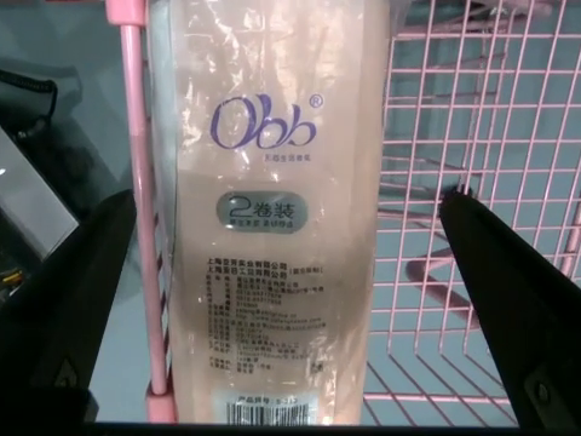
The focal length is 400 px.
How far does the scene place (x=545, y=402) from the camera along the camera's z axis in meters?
0.085

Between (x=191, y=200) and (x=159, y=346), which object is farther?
(x=159, y=346)

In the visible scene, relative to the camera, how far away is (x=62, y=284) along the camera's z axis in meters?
0.082

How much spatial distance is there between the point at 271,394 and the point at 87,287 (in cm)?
8.0

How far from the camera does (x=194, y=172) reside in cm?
12.3

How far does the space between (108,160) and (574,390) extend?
88.4cm

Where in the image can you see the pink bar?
[138,181]

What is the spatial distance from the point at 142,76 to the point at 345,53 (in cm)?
7.9

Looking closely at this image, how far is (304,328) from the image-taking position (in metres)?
0.134

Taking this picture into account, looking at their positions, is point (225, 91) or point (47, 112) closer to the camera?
point (225, 91)

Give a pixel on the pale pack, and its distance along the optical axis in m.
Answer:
(270, 181), 0.121 m

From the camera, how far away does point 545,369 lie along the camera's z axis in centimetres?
8.5

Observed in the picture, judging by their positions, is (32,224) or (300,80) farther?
(32,224)

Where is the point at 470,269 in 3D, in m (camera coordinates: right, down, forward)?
(0.050, 0.014, 0.116)

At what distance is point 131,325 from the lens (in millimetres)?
966

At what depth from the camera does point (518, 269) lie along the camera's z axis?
3.75 inches

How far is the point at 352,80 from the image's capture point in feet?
0.388

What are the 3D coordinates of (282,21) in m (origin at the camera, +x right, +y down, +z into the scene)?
(-0.002, -0.054, 0.109)

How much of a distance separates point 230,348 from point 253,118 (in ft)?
0.257
